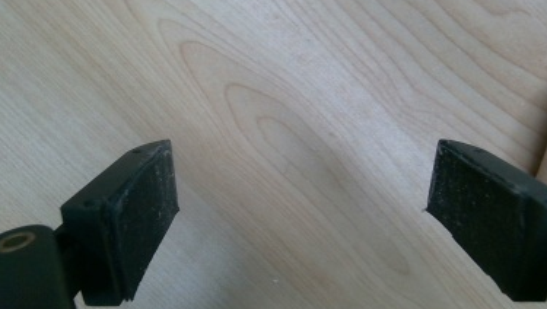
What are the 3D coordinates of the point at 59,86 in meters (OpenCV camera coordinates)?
(-0.102, -0.032, 0.153)

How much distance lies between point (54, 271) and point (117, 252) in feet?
0.041

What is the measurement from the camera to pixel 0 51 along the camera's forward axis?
0.503 feet

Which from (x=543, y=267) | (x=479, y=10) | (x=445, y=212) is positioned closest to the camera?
(x=543, y=267)

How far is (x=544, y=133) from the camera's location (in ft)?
0.492

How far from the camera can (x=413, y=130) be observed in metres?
0.151

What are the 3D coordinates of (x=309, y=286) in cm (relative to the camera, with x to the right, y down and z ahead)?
(1.8, 6.4, 15.3)

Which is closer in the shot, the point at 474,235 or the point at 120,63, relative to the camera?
the point at 474,235

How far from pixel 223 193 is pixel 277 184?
0.086ft

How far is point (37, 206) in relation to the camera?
0.155 metres

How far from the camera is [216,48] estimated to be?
15.1 centimetres

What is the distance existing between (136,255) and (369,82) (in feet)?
0.406

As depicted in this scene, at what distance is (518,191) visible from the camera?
6.5 cm

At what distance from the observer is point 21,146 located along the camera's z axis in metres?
0.154

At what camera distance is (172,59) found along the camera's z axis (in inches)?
5.98

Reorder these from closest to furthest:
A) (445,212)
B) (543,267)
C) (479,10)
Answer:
(543,267) → (445,212) → (479,10)

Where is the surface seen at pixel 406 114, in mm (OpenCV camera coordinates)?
(64, -20, 151)

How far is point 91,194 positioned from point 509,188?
0.090 meters

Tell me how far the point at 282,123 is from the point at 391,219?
0.071 meters

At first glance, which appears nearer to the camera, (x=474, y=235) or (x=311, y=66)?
(x=474, y=235)

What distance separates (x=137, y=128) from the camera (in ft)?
0.502

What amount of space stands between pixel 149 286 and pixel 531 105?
0.206 m

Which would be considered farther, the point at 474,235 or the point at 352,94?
the point at 352,94
